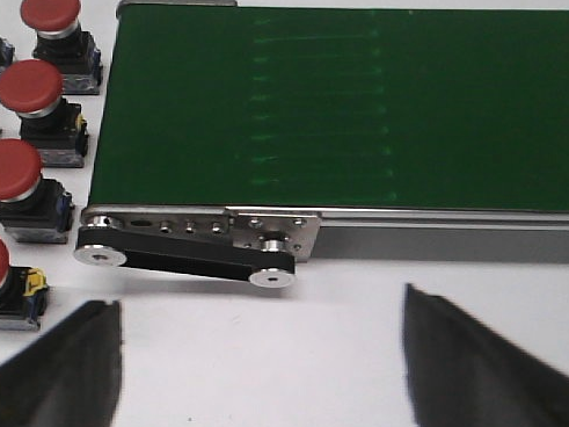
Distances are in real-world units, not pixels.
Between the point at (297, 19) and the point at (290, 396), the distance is 0.237 m.
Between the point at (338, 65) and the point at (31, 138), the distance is 0.202 m.
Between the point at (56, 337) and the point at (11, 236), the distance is 0.313 m.
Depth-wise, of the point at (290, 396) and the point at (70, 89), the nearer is the point at (290, 396).
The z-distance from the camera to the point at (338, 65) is 0.357 m.
